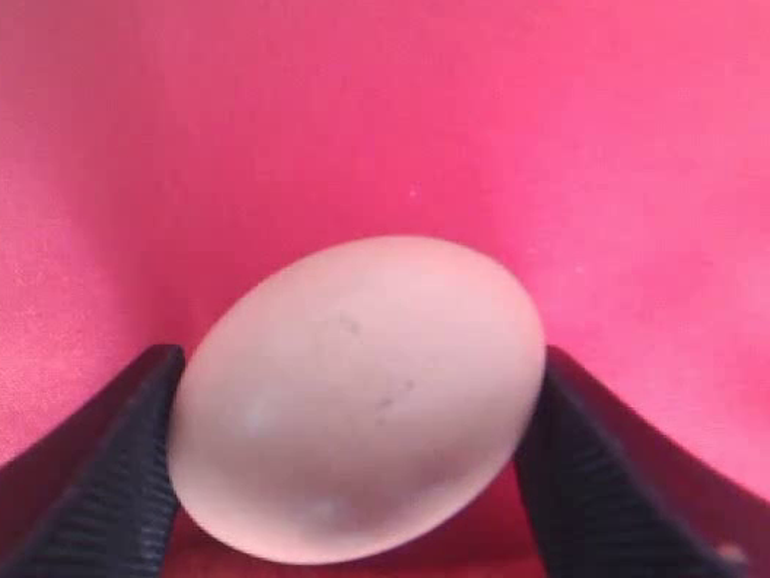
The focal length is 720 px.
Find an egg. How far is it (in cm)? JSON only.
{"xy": [356, 399], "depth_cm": 8.9}
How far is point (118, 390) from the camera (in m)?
0.10
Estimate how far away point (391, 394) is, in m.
0.09
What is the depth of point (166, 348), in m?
0.11
